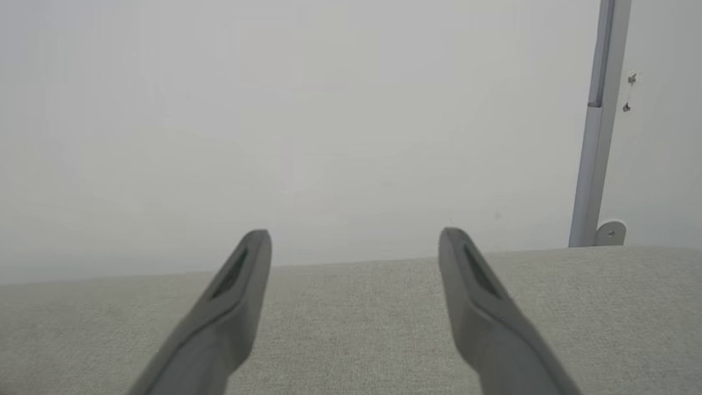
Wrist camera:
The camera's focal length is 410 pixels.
As far as I can tell, pixel (477, 165) is 57 cm from the camera.
Of pixel (652, 196) and pixel (72, 22), the one sitting further away is pixel (652, 196).
Between pixel (193, 166) and pixel (321, 287), the more distant from the lens is pixel (193, 166).
The real-world distance between pixel (193, 166) and pixel (652, 196) is approximately 69 cm.
